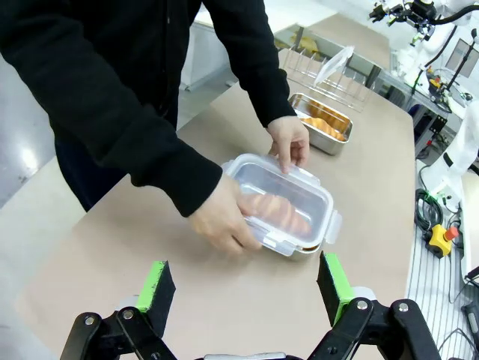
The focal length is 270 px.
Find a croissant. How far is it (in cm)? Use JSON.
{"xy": [273, 209], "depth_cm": 45.4}
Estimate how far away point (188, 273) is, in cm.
40.4
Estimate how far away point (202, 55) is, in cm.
217.7
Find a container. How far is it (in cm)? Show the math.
Location: (258, 175)
Edge pixels: (260, 156), (313, 253)
Apparent span = √((313 - 260)² + (253 - 156)²) = 111 px
Physical span ≈ 19.7 cm
Distance = focal length · physical span / apparent span = 270 · 19.7 / 111 = 47.9 cm
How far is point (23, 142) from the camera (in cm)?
155.6
